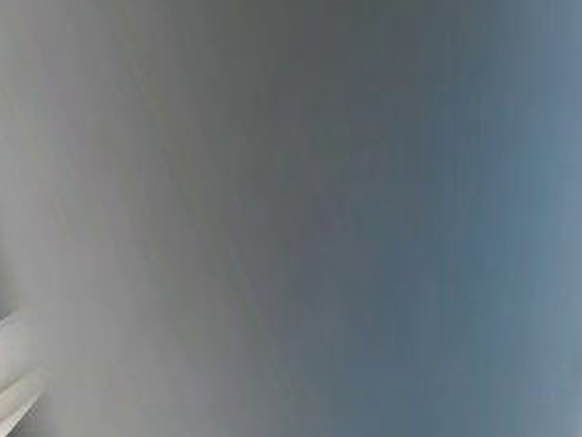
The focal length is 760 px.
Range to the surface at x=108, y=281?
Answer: 0.081 metres
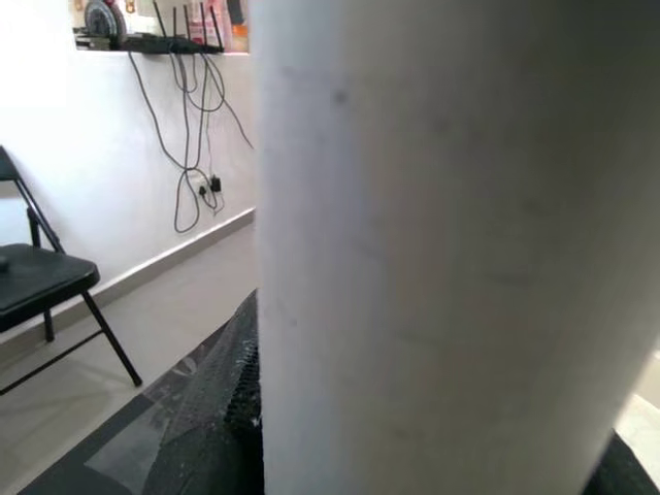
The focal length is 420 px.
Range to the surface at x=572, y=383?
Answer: 0.055 metres
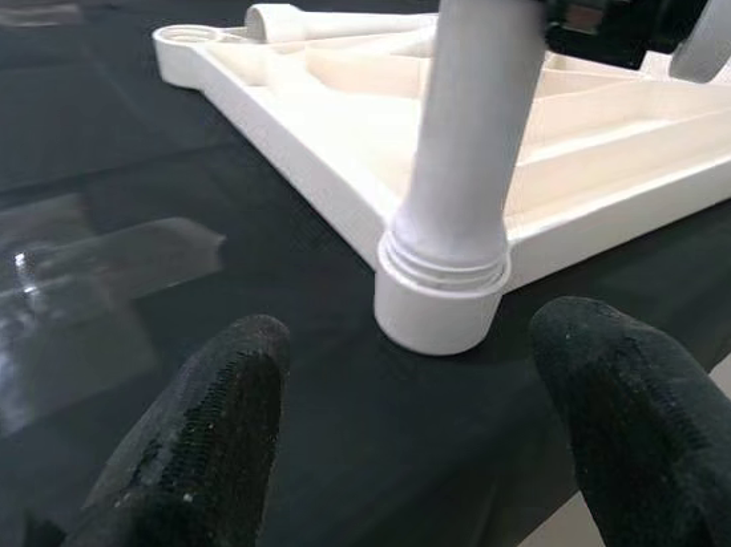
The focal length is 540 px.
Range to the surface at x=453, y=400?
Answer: 0.220 metres
